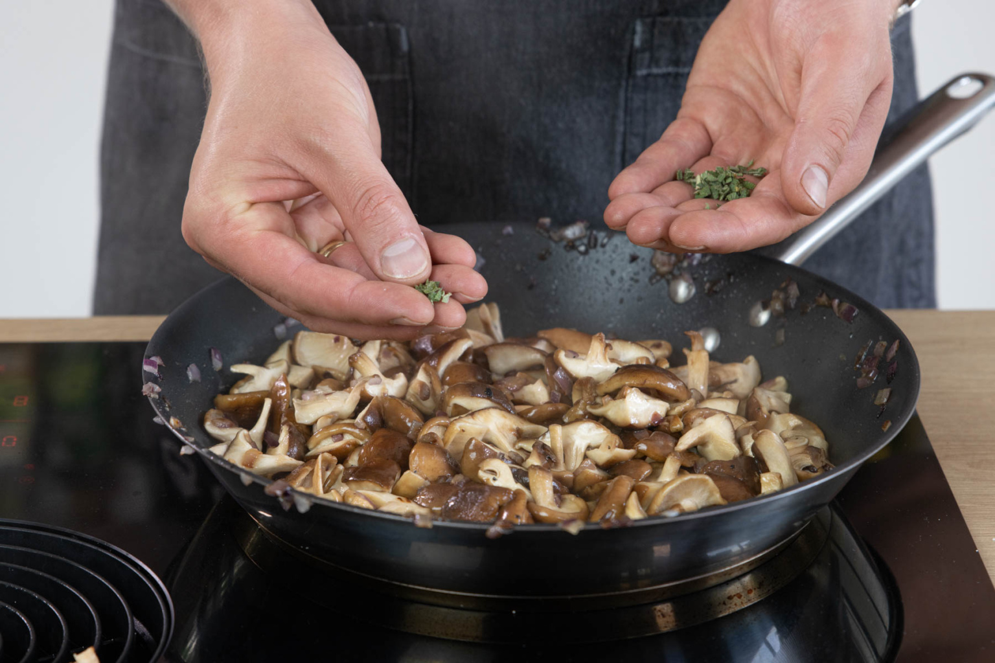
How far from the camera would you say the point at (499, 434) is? The depth of the point at (499, 434) is 17.7in.
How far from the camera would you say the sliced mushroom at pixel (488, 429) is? The depth of the sliced mushroom at pixel (488, 429) is 17.6in.
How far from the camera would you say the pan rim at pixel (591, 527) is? The depth of the pan rim at pixel (591, 527) is 14.0in.
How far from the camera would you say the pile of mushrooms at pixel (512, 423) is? The depth of the pile of mushrooms at pixel (512, 423) is 18.1in.
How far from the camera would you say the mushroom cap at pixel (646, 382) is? The depth of the mushroom cap at pixel (646, 382) is 18.8in.
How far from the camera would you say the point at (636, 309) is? The depth of the point at (636, 309) is 22.5in.
